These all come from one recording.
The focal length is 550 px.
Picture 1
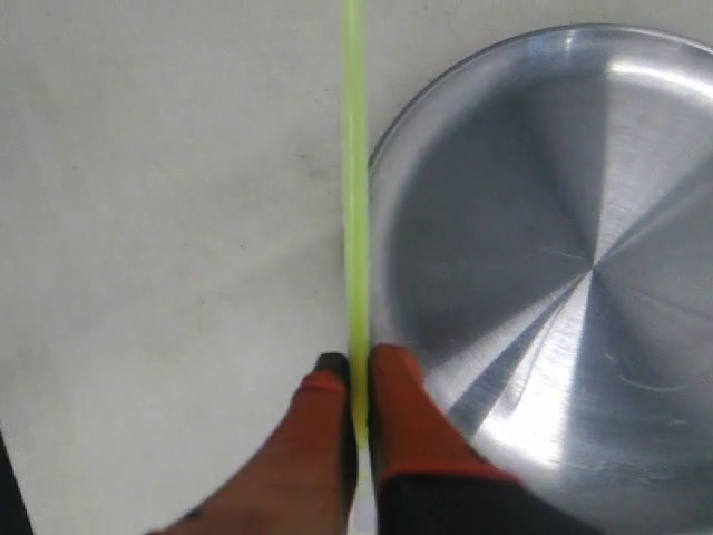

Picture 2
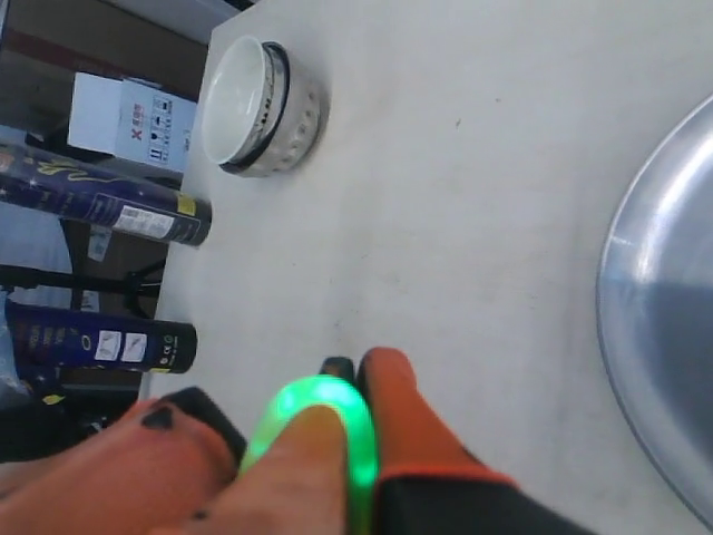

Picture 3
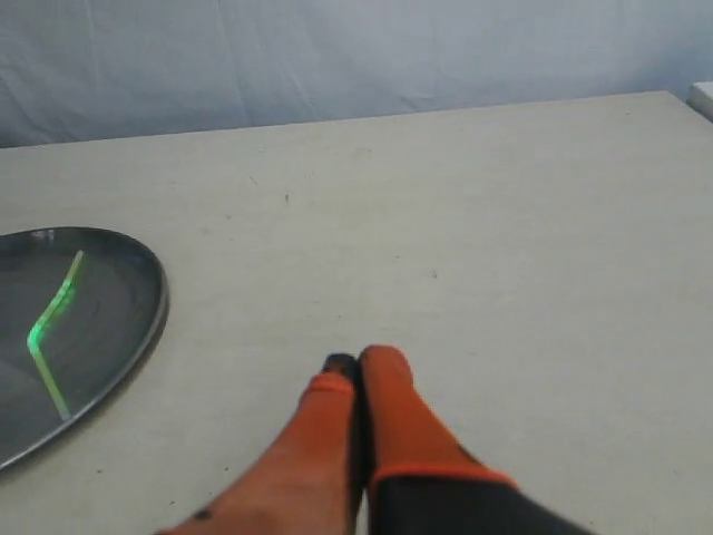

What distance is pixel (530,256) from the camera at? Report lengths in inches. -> approximately 16.9 inches
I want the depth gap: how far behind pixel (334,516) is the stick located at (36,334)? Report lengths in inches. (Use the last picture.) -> approximately 13.2 inches
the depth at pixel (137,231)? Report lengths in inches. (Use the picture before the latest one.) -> approximately 25.7 inches
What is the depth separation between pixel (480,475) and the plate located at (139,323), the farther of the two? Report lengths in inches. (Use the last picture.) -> approximately 12.6 inches
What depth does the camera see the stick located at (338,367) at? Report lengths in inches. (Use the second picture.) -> approximately 4.4 inches
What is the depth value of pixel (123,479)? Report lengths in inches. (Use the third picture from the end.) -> approximately 11.7 inches
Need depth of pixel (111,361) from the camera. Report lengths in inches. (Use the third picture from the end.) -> approximately 12.1 inches
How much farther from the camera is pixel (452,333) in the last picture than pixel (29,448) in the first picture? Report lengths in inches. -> 2.5 inches
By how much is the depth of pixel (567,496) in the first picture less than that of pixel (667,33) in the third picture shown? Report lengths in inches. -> 15.2 inches
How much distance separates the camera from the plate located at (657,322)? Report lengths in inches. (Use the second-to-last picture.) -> approximately 11.4 inches
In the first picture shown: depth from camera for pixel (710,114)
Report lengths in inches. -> approximately 11.4 inches
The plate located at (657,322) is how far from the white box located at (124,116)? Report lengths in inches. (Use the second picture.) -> approximately 58.6 inches
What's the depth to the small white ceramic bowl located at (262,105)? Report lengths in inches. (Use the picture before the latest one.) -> approximately 19.4 inches
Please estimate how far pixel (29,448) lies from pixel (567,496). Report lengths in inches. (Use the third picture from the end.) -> approximately 11.2 inches
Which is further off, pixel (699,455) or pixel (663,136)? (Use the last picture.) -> pixel (663,136)
